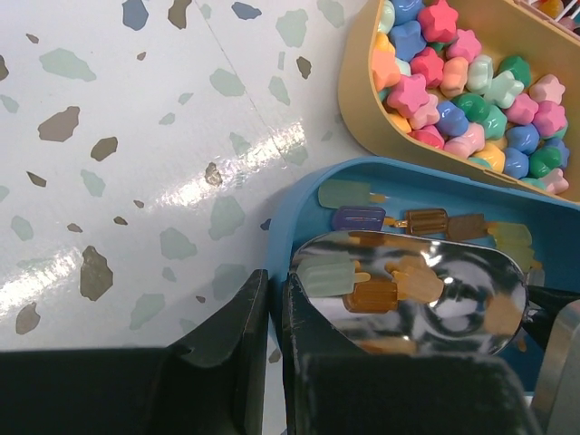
Give the depth of the point at x=66, y=107 relative to the camera.
Answer:
16.2 centimeters
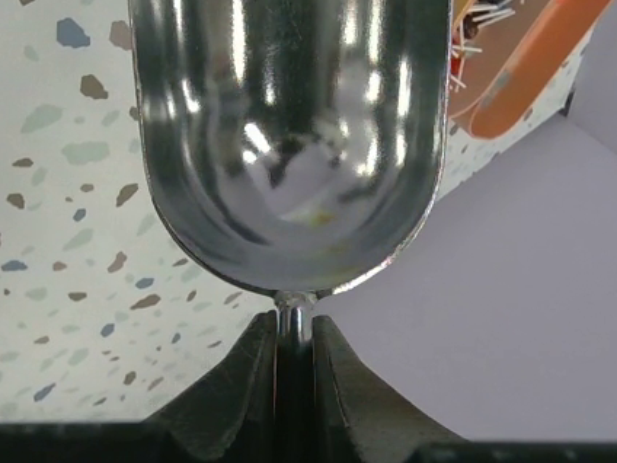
Give the depth of the point at x=563, y=338 relative to the camera.
Answer:
64.4 centimeters
